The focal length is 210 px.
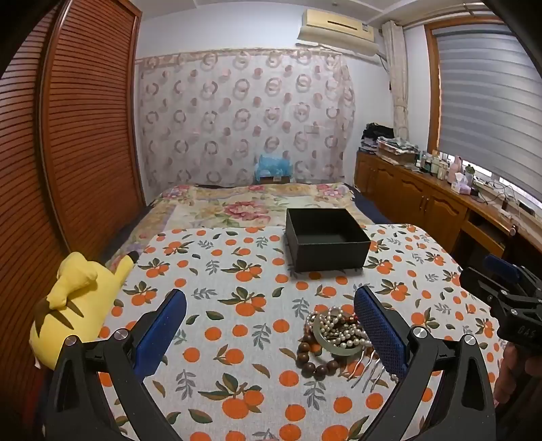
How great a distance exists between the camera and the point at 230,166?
2.096 meters

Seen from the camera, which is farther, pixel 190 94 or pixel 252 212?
pixel 190 94

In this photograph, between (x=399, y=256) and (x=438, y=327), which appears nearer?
(x=438, y=327)

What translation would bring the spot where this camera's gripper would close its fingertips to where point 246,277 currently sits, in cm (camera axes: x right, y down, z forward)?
(-3.8, 4.0, 19.6)

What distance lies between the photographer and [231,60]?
1531mm

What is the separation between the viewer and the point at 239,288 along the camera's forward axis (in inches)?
12.04

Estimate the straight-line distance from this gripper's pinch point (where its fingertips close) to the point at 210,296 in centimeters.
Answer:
19.1

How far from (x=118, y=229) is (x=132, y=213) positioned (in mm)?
189

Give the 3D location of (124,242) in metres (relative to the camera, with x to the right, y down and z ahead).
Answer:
(-0.654, 0.051, 0.765)

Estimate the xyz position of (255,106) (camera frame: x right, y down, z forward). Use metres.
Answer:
(-0.153, -1.247, 1.828)

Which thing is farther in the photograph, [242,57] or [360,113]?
[360,113]

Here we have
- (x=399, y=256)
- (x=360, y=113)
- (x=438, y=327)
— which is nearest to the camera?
(x=438, y=327)

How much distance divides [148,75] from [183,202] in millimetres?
1607

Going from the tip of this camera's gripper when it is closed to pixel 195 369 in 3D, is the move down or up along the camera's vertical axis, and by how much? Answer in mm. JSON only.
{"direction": "down", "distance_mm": 122}

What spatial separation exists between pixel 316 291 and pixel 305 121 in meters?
2.078

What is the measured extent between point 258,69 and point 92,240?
2027mm

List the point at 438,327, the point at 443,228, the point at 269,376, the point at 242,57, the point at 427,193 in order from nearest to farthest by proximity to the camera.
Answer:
the point at 269,376
the point at 438,327
the point at 443,228
the point at 427,193
the point at 242,57

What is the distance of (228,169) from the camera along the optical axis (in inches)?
82.86

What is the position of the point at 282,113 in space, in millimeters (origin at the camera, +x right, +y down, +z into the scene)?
(122, -1204, 1900)

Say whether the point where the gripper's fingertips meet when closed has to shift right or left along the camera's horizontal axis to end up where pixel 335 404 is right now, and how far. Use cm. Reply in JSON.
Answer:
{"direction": "right", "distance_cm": 6.8}

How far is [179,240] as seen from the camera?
1.349 feet

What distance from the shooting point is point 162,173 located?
1997 millimetres

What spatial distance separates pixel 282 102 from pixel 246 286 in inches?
81.54

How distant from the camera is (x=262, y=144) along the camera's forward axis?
204.1 centimetres

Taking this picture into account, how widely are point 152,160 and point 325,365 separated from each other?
2.354 meters

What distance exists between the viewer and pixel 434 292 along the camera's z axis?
0.277m

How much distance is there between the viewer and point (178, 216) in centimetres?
108.1
